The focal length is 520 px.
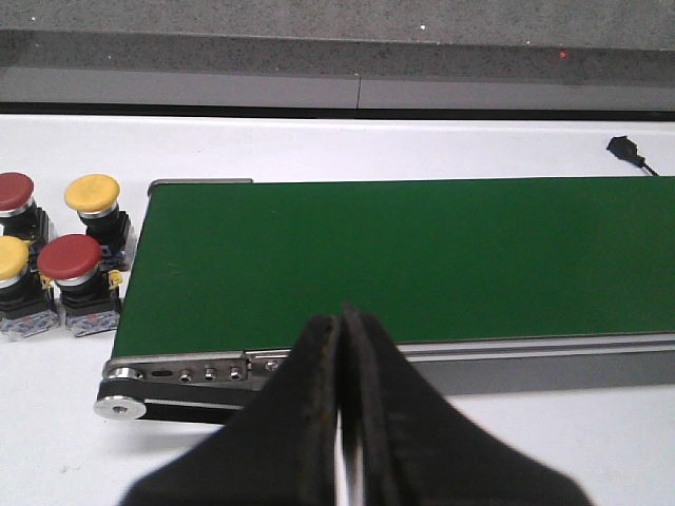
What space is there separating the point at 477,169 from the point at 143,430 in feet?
1.280

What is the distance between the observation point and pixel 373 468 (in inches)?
2.79

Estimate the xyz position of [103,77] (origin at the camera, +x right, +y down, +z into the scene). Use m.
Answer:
(-0.244, -0.158, 0.543)

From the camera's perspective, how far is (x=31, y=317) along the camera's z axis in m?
0.370

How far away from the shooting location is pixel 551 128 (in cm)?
59.9

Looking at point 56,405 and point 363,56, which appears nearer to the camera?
point 56,405

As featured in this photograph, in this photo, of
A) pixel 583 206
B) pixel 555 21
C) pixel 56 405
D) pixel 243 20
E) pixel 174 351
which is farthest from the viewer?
pixel 555 21

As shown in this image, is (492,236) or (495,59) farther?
(495,59)

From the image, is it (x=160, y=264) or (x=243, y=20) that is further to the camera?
(x=243, y=20)

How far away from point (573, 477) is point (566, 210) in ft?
0.623

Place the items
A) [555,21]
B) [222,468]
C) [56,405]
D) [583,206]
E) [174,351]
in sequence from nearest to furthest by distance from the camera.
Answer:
[222,468]
[174,351]
[56,405]
[583,206]
[555,21]

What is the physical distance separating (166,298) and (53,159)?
275mm

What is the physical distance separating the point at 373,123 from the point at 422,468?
1.793ft

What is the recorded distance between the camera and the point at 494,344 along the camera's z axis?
12.73 inches

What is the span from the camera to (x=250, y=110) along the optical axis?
1.913 ft

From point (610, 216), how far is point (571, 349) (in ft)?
0.414

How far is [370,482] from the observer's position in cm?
7.2

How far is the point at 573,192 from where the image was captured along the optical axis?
418 mm

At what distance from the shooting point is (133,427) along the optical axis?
341 mm

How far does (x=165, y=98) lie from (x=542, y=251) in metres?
0.419

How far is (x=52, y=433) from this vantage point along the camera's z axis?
335mm

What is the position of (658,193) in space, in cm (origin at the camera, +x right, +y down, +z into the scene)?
(25.9, -2.9, 42.2)

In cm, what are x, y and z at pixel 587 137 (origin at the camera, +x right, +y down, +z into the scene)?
(28.2, -10.4, 58.9)
